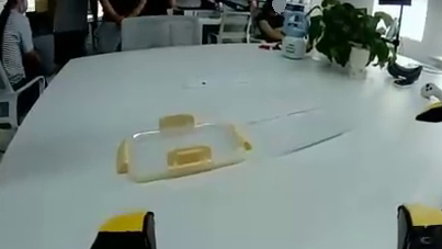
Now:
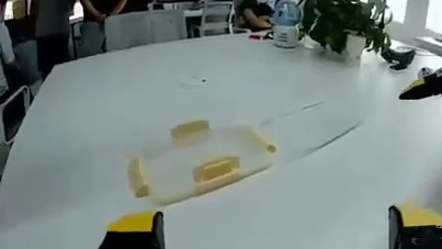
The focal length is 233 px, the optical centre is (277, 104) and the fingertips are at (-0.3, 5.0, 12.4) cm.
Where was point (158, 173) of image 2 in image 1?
[139, 155]
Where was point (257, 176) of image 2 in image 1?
[230, 168]
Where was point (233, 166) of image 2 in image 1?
[205, 155]
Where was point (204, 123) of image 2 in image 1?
[189, 117]
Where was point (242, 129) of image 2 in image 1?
[224, 126]
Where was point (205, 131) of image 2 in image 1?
[190, 124]
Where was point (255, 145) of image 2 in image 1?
[232, 141]
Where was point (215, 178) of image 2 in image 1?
[187, 164]
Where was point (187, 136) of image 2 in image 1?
[172, 127]
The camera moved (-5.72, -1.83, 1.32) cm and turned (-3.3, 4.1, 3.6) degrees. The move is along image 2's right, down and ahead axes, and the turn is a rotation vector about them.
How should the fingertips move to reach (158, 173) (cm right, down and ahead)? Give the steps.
In image 1: (139, 155)
Lens distortion: too large to triangulate
Depth ≈ 27.3 cm
Right of the camera ≈ -15.9 cm
Down from the camera ≈ 9.1 cm
From the fingertips = (right, down, depth) - fingertips = (-15.9, 9.1, 27.3) - (-0.3, 5.0, 12.4) = (-15.6, 4.1, 14.9) cm
Is that point where the fingertips would close? no
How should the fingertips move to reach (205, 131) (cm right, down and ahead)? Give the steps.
In image 1: (190, 124)
Lens distortion: too large to triangulate
Depth ≈ 34.3 cm
Right of the camera ≈ -11.0 cm
Down from the camera ≈ 4.0 cm
From the fingertips = (right, down, depth) - fingertips = (-11.0, 4.0, 34.3) - (-0.3, 5.0, 12.4) = (-10.7, -1.0, 21.9) cm
Is that point where the fingertips would close? no
